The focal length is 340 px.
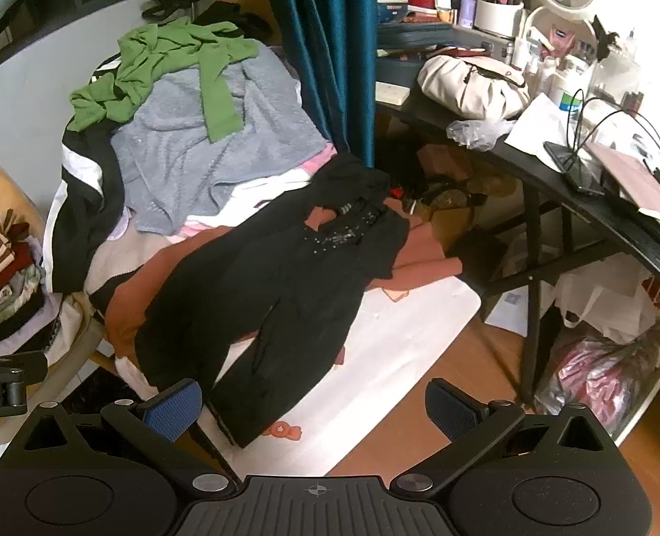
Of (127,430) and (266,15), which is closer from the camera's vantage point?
(127,430)

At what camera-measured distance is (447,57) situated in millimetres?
546

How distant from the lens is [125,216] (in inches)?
20.43

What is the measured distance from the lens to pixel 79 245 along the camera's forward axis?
1.551 feet

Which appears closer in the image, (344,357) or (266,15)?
(344,357)

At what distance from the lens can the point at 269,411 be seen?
1.374 ft

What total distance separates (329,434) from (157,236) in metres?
0.40

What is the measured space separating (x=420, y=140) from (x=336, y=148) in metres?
0.37

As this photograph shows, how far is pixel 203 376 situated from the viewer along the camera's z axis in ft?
1.45

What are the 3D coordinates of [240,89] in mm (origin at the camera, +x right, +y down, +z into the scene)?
(-139, -292, 500)

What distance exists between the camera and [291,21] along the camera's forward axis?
0.46 meters

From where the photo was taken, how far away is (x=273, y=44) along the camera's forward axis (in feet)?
1.92

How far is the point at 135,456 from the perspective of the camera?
0.06 m

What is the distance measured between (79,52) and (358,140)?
1427 mm

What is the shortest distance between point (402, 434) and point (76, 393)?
0.99m

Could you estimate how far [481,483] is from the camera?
5.1 cm

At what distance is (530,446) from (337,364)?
1.370ft

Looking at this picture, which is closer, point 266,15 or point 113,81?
point 113,81

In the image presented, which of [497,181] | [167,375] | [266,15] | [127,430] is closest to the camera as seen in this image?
[127,430]

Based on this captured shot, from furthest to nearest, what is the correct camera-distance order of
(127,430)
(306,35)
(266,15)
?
1. (266,15)
2. (306,35)
3. (127,430)

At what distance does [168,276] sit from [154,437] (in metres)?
0.46

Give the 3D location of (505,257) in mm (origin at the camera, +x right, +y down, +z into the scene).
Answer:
(537, -43, 971)

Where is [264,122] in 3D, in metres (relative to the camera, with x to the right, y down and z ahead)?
(-0.099, -0.228, 0.502)
